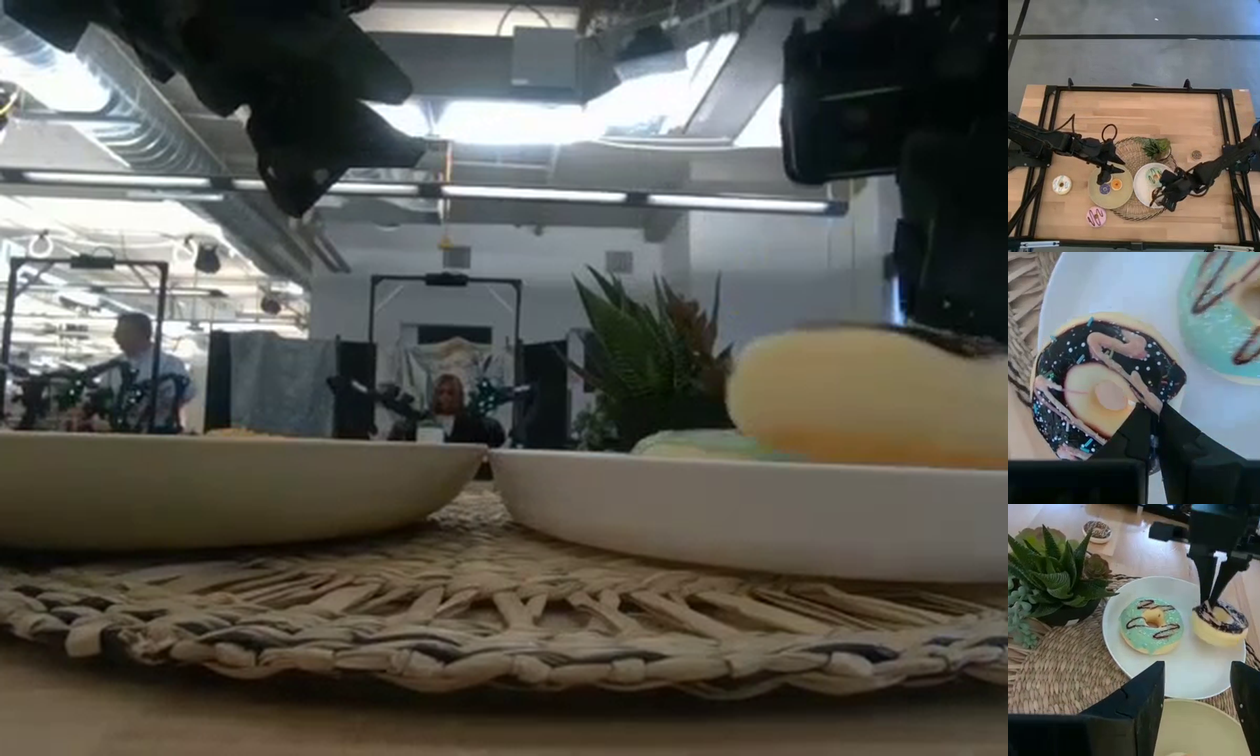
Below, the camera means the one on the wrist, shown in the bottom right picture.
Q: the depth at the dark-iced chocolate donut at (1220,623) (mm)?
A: 280mm.
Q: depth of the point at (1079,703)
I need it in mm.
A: 250mm.
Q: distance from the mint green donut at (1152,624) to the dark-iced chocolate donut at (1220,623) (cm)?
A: 8.9cm.
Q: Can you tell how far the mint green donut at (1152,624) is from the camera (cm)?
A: 30.3cm.
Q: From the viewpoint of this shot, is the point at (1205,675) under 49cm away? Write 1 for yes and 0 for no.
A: 1
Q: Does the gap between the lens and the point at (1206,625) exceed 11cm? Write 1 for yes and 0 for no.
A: 1
